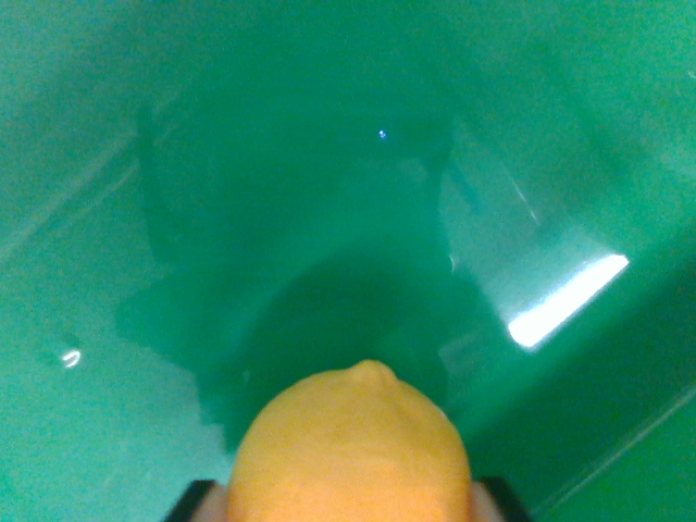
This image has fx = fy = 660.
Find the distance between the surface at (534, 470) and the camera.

Approximately 7.1 inches.

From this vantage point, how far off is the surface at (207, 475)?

The surface at (207, 475) sits about 6.7 inches away.

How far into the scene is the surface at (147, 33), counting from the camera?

I'd estimate 5.8 inches.

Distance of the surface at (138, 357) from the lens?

Around 6.4 inches.

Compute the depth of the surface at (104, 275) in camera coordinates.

6.2 inches or so.

